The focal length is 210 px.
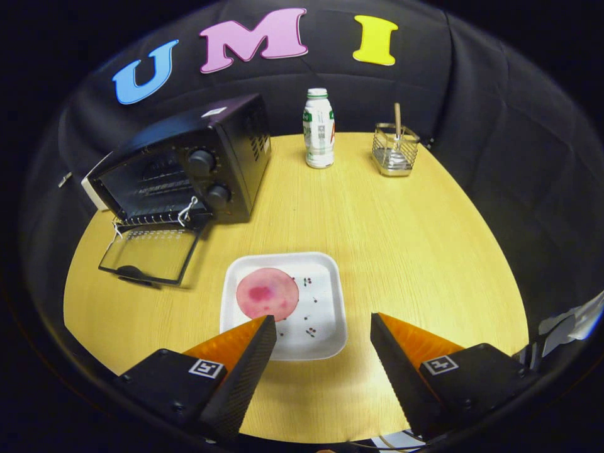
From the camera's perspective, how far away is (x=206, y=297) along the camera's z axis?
0.254 meters

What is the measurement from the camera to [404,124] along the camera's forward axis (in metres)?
0.689

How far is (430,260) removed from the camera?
0.816 feet

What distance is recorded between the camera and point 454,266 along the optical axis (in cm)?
23.4

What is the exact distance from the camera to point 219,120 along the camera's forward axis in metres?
0.209

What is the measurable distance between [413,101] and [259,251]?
0.846 meters

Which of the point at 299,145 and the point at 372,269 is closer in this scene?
the point at 372,269

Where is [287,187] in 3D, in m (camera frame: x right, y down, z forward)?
(-0.029, -0.088, 0.402)

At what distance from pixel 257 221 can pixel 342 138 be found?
1.351 ft

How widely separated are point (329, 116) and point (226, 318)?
422 mm

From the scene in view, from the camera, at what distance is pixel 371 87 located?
551 mm

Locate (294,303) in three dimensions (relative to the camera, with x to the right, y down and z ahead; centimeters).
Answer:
(-1.1, 10.7, 23.4)

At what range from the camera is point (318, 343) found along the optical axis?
7.71 inches

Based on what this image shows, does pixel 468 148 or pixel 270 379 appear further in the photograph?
pixel 468 148

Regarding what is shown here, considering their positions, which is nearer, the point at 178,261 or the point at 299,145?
the point at 178,261

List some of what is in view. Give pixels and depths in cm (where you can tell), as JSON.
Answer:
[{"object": "wire holder", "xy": [395, 150]}, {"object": "round wooden table", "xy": [420, 251], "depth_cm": 26.1}, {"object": "black toaster oven", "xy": [194, 157], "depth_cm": 21.9}, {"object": "white bottle", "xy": [318, 128], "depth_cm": 36.2}, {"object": "white tray", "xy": [325, 277], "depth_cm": 25.5}, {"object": "food", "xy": [267, 292], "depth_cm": 24.8}]

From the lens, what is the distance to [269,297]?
0.243 metres

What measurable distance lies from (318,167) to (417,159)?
0.850ft
